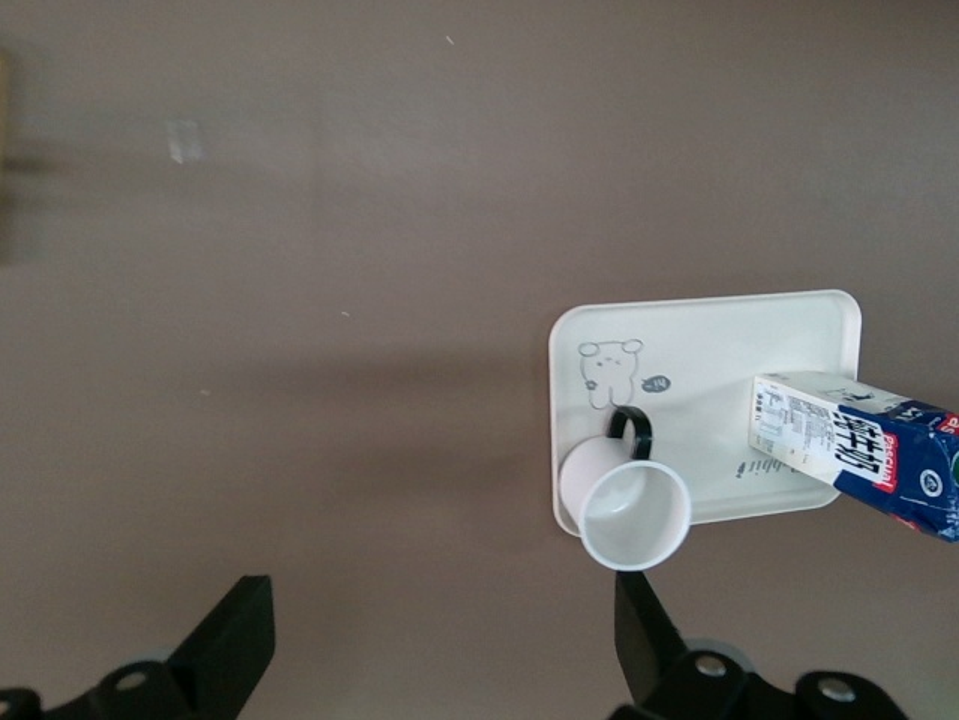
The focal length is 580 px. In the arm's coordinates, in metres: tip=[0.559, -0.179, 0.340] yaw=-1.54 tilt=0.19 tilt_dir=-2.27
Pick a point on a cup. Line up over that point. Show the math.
Cup: pixel (627, 503)
Spot straight below the gripper: (414, 355)
Offset right in the picture ≈ 0.196 m
Offset up in the picture ≈ -0.156 m
Picture right, in the arm's axes = (cos(yaw), sin(yaw)) = (cos(-1.54), sin(-1.54)) = (0.031, -1.000)
Picture up, in the arm's axes = (-sin(yaw), cos(yaw)) = (1.000, 0.031)
Move = offset right · picture right + offset up · picture up = 0.196 · (0.031, -1.000) + (-0.156) · (1.000, 0.031) = (-0.150, -0.201) m
New position = tip + move = (0.559, -0.179) + (-0.150, -0.201) = (0.409, -0.380) m
Length of the move = √((-0.150)² + (-0.201)²) = 0.251 m
Lined up before moving (within 0.02 m)? 0.251 ≥ 0.02, so no
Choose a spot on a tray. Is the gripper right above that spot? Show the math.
Tray: pixel (678, 359)
Spot straight below the gripper: (414, 355)
Offset right in the picture ≈ 0.242 m
Offset up in the picture ≈ -0.016 m
Picture right, in the arm's axes = (cos(yaw), sin(yaw)) = (cos(-1.54), sin(-1.54)) = (0.031, -1.000)
Picture up, in the arm's axes = (-sin(yaw), cos(yaw)) = (1.000, 0.031)
Move = offset right · picture right + offset up · picture up = 0.242 · (0.031, -1.000) + (-0.016) · (1.000, 0.031) = (-0.008, -0.242) m
New position = tip + move = (0.559, -0.179) + (-0.008, -0.242) = (0.551, -0.421) m
Length of the move = √((-0.008)² + (-0.242)²) = 0.242 m
Lined up (within 0.02 m)? 0.242 ≥ 0.02, so no
